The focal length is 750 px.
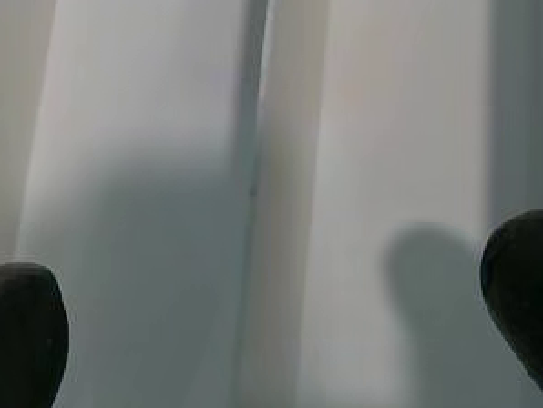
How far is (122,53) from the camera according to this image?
0.189 meters

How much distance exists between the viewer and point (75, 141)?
184mm

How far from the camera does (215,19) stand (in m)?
0.192

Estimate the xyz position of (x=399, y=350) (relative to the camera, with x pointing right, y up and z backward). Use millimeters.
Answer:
(25, -29, -149)

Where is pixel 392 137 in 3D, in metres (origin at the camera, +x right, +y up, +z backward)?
(0.027, 0.015, -0.165)

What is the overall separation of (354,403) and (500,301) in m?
0.052

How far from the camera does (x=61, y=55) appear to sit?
0.623 ft

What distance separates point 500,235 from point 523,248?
11 millimetres

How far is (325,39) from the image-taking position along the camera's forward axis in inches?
7.10

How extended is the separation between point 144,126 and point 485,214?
0.082 meters

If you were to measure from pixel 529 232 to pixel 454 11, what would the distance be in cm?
8.8

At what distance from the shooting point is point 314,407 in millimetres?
142

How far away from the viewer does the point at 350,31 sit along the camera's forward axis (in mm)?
178

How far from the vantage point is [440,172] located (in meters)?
0.161

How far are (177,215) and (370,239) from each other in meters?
0.043

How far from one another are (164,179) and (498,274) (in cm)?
9.3

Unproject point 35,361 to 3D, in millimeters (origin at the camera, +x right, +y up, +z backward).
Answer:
(-29, -19, -89)

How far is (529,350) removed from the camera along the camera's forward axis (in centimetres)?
9.7
